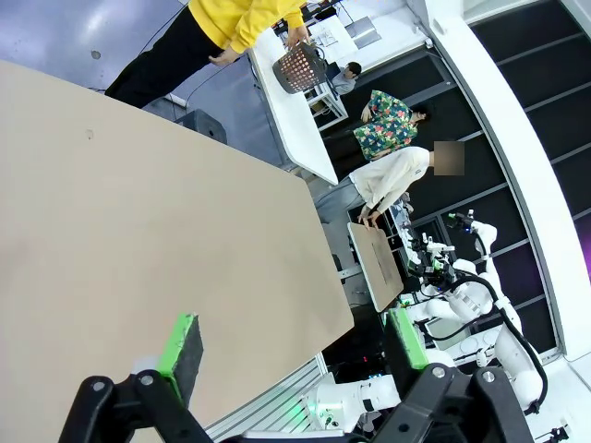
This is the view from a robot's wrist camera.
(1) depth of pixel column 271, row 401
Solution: 2.7 feet
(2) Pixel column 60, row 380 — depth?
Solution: 1.0 feet
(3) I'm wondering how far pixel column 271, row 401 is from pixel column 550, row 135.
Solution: 16.0 feet
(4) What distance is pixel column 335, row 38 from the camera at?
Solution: 13.6 feet
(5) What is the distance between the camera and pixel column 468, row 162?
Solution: 14.1 feet
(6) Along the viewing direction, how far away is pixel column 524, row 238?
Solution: 12.8 feet
